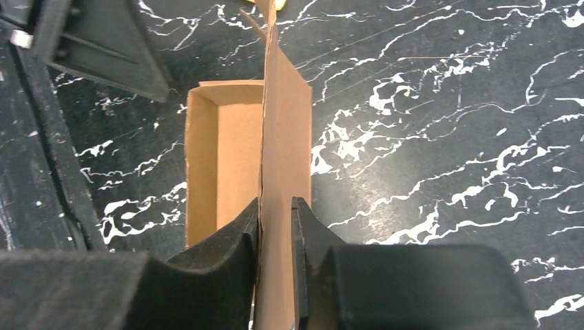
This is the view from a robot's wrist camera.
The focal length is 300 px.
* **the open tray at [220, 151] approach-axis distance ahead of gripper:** 12.3 cm.
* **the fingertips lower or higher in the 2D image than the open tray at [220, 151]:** Lower.
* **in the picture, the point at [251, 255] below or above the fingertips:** Below.
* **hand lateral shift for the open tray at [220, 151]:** Left by 6.2 cm.
